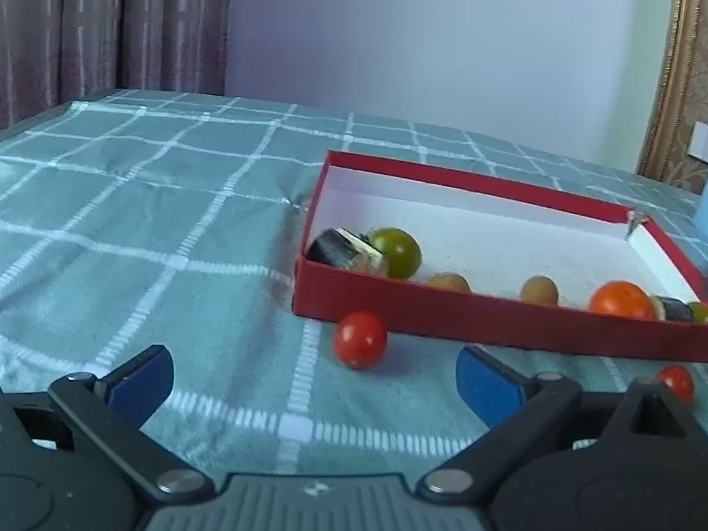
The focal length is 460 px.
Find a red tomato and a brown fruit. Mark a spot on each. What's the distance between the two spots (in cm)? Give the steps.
Red tomato: pixel (360, 333), depth ~ 20.5 cm
Brown fruit: pixel (537, 289), depth ~ 24.8 cm
Gap in the image plane ~ 11.2 cm
Depth gap = 24.8 - 20.5 = 4.3 cm
Distance = sqrt(gap in the image plane**2 + depth gap**2) = sqrt(11.2**2 + 4.3**2) = 12.0 cm
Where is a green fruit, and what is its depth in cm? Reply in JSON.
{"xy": [395, 242], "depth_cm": 26.2}
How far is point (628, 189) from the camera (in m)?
0.58
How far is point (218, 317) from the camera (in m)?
0.23
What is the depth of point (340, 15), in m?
1.15
